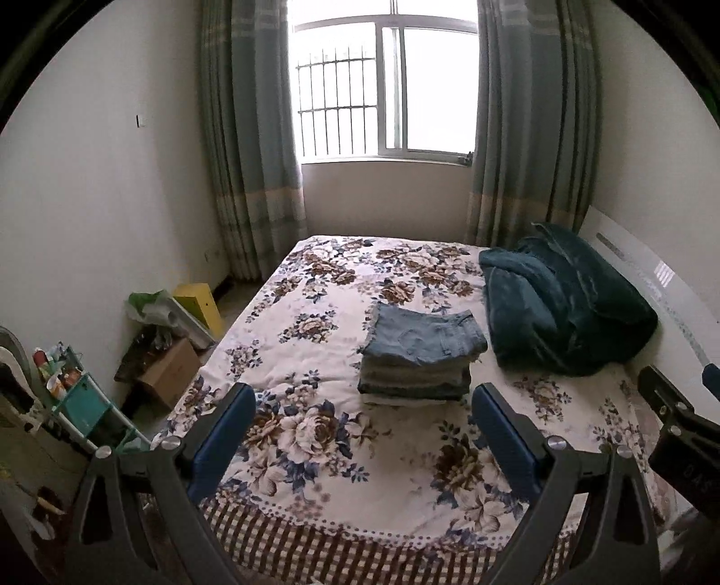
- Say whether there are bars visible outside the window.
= Yes, there are
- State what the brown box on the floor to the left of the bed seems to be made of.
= Cardboard
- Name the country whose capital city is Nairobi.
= Kenya
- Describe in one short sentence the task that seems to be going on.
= The robot seems to be folding and stacking clothes on a bed.
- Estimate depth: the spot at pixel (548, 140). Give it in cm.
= 122
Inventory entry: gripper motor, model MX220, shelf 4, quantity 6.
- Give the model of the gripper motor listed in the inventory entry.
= MX220
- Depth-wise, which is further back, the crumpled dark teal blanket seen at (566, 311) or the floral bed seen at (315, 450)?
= crumpled dark teal blanket
